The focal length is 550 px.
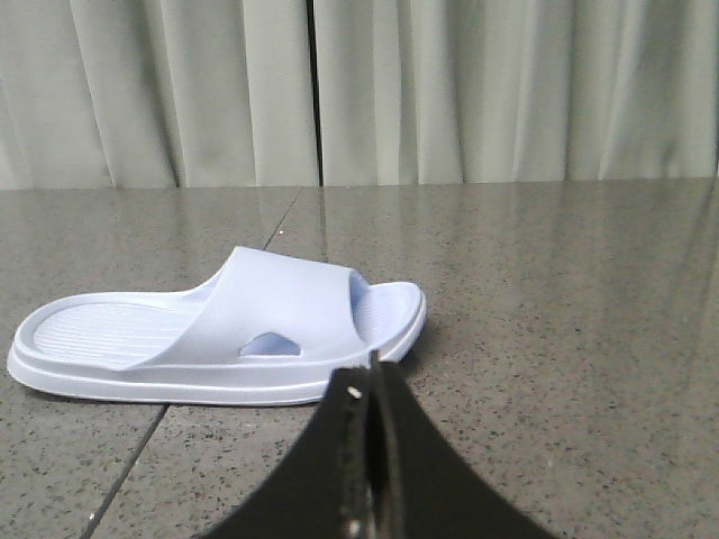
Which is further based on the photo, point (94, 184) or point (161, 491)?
point (94, 184)

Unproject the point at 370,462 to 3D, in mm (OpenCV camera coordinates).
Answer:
(2, 35, 96)

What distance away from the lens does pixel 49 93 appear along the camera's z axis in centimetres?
73.0

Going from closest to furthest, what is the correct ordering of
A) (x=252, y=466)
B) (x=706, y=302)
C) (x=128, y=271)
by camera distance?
(x=252, y=466) < (x=706, y=302) < (x=128, y=271)

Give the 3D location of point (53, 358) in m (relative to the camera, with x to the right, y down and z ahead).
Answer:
(-0.160, 0.054, 0.295)

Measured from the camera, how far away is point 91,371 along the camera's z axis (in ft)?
0.960

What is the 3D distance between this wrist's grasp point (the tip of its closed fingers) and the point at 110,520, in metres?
0.164

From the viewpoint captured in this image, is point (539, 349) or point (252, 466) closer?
point (252, 466)

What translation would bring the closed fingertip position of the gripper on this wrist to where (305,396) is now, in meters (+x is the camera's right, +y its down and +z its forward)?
(-0.029, 0.041, 0.170)

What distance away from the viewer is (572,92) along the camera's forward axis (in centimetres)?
68.6

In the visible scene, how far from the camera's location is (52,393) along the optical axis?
0.973ft

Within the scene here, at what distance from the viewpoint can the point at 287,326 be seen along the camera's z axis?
29.1 cm

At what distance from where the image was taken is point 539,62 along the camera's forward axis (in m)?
0.663

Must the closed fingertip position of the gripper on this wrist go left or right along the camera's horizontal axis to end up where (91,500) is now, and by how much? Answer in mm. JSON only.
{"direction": "left", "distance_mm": 114}

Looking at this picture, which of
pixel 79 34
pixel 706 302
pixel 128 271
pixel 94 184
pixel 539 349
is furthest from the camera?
pixel 94 184

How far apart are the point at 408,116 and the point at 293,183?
180 millimetres

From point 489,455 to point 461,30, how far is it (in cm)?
55.5

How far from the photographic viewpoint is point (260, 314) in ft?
0.959

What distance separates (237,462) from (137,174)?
606mm

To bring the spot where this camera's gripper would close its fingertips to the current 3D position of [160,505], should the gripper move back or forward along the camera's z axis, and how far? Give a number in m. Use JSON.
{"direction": "forward", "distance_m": 0.113}

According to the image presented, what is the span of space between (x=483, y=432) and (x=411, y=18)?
1.769 ft

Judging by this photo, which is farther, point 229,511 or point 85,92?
point 85,92

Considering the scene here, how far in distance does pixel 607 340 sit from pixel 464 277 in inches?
4.92

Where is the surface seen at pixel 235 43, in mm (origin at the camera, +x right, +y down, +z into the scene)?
(-154, -273, 712)

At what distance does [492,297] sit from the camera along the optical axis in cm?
40.5

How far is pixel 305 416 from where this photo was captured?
28.2 centimetres

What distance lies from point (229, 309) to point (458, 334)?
14.9cm
